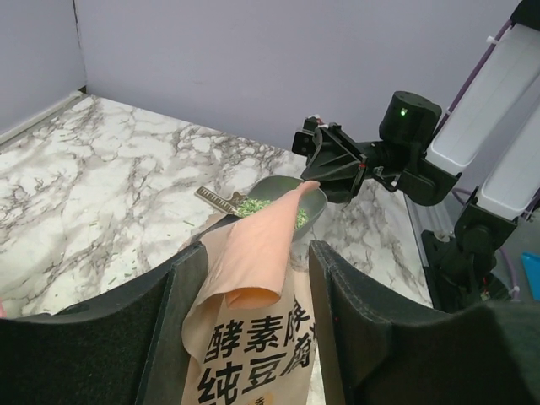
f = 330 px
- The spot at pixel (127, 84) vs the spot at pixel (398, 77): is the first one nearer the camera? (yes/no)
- no
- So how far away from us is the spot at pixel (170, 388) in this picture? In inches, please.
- 3.8 in
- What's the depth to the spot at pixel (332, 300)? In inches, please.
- 3.8 in
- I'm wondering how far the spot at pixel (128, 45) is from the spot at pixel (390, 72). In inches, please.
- 21.2 in
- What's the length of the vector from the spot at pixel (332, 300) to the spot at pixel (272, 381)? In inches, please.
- 5.2 in
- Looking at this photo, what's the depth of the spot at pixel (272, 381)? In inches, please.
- 7.9 in
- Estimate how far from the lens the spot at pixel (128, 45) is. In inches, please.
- 27.0 in
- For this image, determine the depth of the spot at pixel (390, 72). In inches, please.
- 25.1 in
